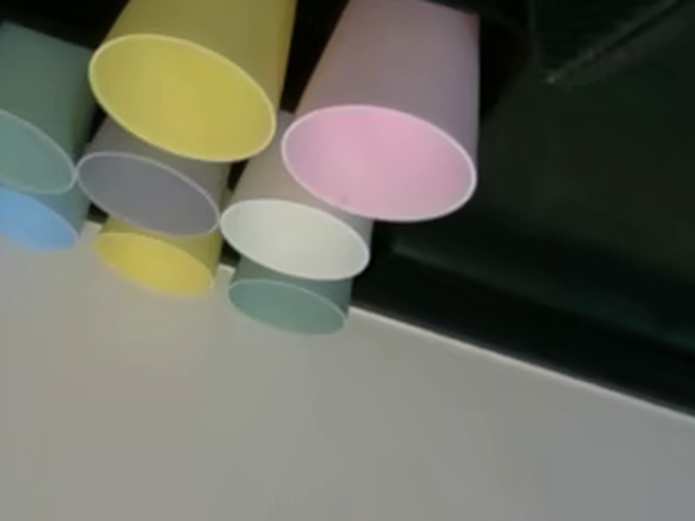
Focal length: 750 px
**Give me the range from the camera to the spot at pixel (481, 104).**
0.325 meters

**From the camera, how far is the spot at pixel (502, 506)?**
0.509 meters

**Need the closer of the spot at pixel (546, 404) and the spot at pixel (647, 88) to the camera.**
the spot at pixel (647, 88)

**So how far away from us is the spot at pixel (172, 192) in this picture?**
0.395 meters

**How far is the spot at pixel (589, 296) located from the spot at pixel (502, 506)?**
0.156 meters

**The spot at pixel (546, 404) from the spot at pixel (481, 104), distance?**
0.284 meters

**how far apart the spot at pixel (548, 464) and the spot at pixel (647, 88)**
0.271 meters

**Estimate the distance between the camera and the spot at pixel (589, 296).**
0.551 meters

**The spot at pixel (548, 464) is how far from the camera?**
0.528 meters

